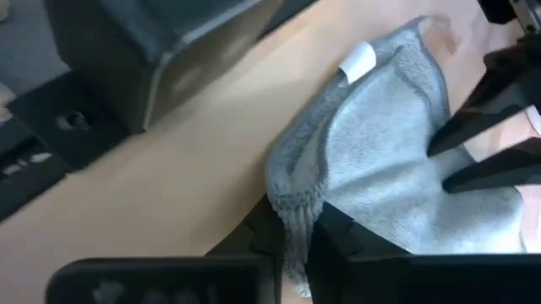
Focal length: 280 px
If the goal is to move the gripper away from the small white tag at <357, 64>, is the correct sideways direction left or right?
left
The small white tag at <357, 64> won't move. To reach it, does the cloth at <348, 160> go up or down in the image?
up
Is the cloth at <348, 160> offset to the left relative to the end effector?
no
